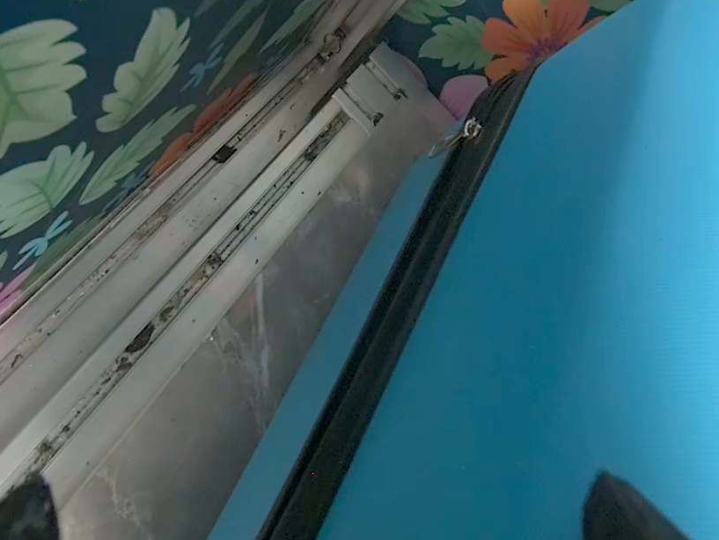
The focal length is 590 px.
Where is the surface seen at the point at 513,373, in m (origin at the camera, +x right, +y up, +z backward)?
(0.035, -0.021, -0.143)

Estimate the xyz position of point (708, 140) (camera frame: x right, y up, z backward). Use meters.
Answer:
(0.090, 0.032, -0.155)

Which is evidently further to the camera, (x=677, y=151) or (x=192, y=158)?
(x=192, y=158)

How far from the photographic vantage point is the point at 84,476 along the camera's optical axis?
0.261 metres

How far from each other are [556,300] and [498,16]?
10.51 inches

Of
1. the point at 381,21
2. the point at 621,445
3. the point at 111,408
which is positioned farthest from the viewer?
the point at 381,21

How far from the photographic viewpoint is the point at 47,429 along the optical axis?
0.901ft

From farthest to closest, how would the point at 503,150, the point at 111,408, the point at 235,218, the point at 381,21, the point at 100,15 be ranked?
1. the point at 381,21
2. the point at 235,218
3. the point at 111,408
4. the point at 503,150
5. the point at 100,15

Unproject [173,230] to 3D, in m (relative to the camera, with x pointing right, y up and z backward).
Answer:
(-0.106, 0.022, -0.329)

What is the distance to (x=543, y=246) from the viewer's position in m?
0.163

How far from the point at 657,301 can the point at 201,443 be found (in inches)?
8.61

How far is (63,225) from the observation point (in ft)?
0.872

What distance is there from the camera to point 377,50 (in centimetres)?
40.8

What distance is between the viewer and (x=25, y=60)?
12.6 centimetres

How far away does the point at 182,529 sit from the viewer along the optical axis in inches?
10.83

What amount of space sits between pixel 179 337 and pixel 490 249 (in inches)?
6.98

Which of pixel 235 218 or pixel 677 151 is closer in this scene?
pixel 677 151

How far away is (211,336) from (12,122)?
16.8cm

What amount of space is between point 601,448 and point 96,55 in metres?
0.150

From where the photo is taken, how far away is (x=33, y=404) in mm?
283

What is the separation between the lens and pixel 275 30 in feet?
1.006

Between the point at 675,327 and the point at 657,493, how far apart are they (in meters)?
0.033

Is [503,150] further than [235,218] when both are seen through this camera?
No
